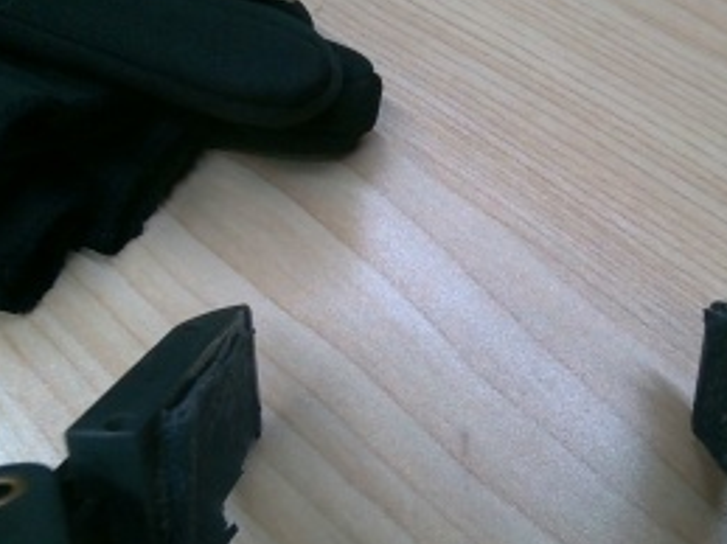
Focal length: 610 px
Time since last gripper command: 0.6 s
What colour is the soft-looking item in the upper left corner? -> It is black.
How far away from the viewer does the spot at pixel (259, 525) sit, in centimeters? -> About 9.7 centimeters
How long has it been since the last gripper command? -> It has been 0.6 s since the last gripper command.
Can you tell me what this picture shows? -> A close view of a pale surface with wood grain, with a dark, soft-looking item at the upper left and two dark gripper fingers at the lower left and right edges.
